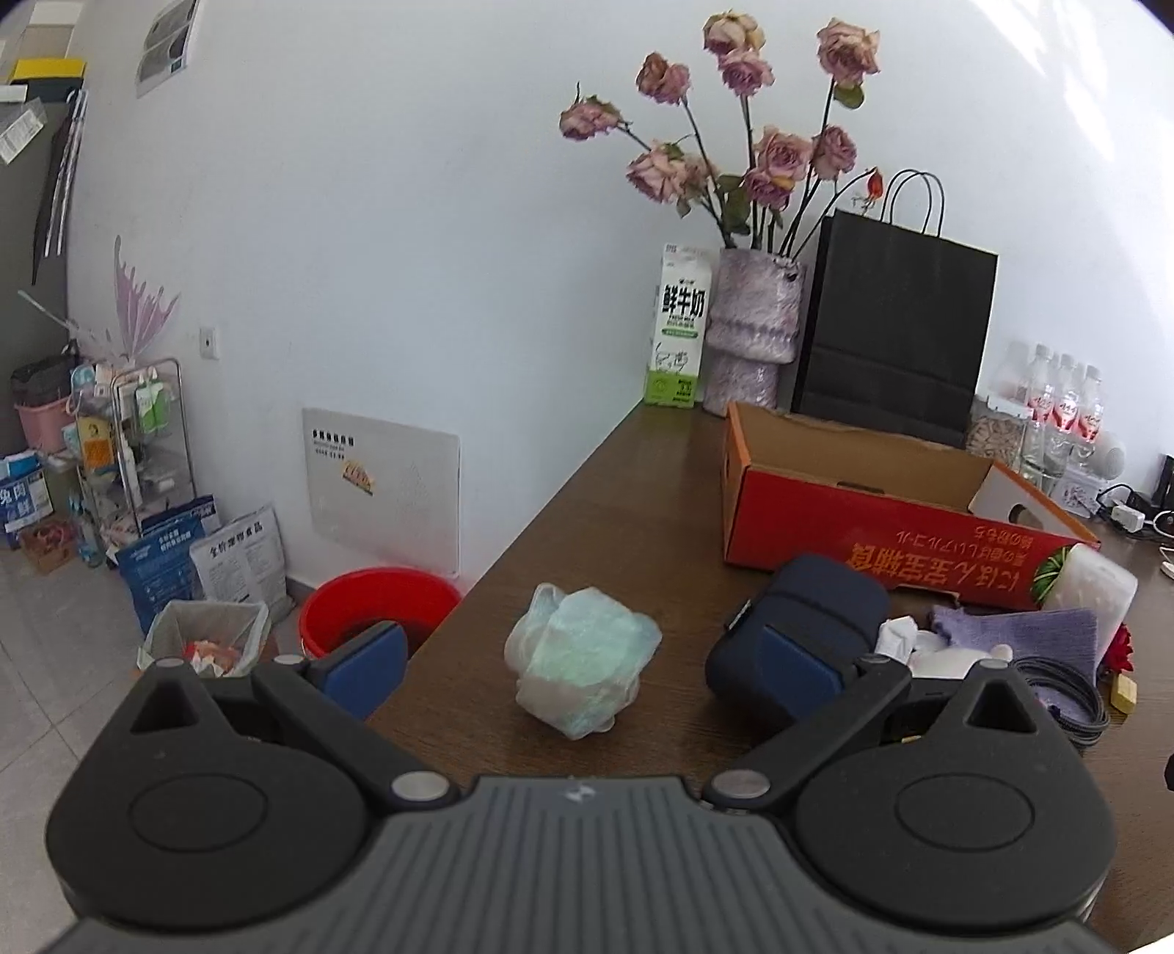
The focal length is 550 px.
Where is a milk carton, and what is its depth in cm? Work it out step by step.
Position in the image: (679, 331)
Edges: (654, 323), (705, 330)
Span in the image = √((705 - 654)² + (330 - 323)²) = 51 px
Actual span ≈ 7.4 cm
Distance from the camera = focal length · actual span / span in the image = 550 · 7.4 / 51 = 79.8 cm
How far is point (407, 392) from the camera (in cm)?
104.4
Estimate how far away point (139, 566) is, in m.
1.030
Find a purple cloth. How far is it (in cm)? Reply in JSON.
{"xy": [1021, 635], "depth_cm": 28.8}
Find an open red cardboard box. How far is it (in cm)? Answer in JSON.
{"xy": [866, 522], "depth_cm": 33.6}
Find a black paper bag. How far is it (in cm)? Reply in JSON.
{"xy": [899, 346], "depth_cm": 64.9}
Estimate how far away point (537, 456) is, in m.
1.006
